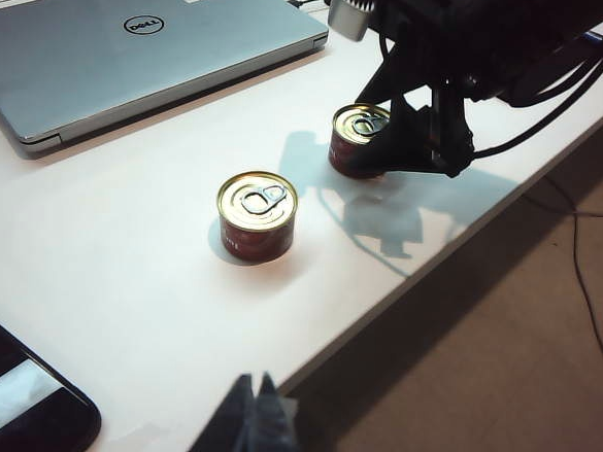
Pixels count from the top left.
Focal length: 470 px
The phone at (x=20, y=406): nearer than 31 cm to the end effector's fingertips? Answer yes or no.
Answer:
Yes.
